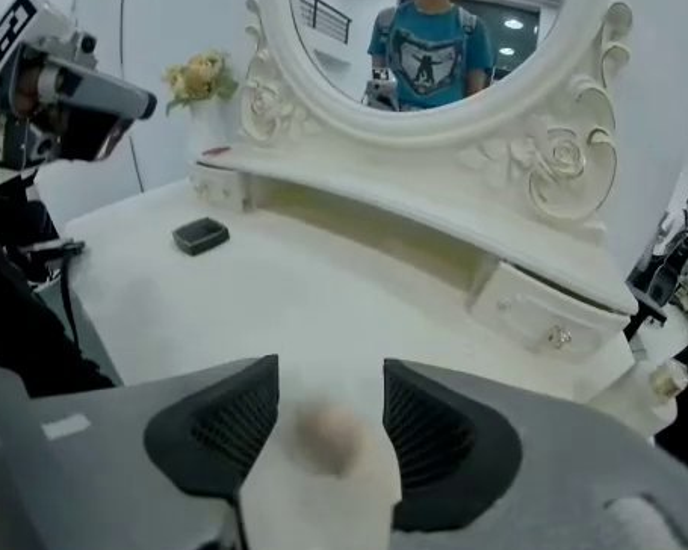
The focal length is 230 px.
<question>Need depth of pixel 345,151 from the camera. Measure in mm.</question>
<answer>about 351 mm</answer>
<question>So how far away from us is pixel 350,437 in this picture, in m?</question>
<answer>about 0.146 m</answer>
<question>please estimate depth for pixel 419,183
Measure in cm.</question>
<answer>about 31.7 cm</answer>
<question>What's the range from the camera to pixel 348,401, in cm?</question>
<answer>about 16.7 cm</answer>
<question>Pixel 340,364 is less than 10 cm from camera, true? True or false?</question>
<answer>false</answer>
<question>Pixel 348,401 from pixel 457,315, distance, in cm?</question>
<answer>about 15.5 cm</answer>
